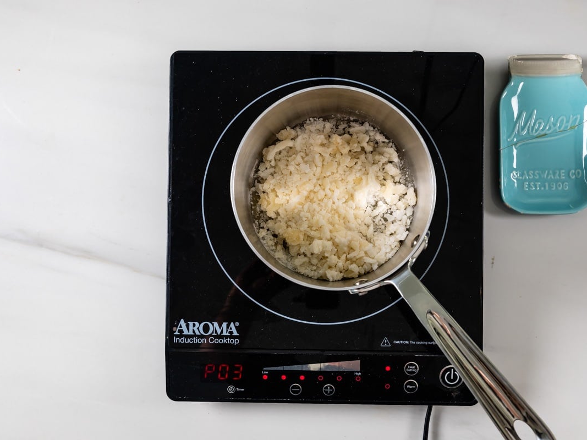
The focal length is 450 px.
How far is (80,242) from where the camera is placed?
0.62m

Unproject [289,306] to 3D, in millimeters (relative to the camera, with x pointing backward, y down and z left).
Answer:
(-545, 106, 4)

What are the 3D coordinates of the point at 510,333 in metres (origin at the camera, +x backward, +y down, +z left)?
(-0.58, 0.15, -0.29)

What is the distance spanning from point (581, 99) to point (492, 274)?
247 millimetres

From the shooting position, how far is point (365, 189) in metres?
0.54

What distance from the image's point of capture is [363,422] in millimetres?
598

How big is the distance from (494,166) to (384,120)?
0.54 feet

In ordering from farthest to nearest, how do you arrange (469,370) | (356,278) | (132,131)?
1. (132,131)
2. (356,278)
3. (469,370)

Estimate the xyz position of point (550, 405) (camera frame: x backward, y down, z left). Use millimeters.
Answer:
(-575, 243, -337)

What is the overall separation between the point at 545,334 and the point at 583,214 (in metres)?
0.17

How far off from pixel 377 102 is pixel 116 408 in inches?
20.9

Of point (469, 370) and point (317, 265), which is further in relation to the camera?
point (317, 265)

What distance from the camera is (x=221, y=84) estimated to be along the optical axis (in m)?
0.56

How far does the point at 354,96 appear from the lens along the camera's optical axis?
0.53m

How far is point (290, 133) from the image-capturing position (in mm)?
563

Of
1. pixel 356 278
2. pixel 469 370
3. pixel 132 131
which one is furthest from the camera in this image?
pixel 132 131

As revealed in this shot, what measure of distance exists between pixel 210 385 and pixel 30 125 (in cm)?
43

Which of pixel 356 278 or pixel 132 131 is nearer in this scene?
pixel 356 278

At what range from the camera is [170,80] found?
57 centimetres

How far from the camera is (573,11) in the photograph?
58 cm

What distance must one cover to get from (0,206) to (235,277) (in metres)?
0.36

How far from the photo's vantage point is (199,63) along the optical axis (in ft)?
1.85
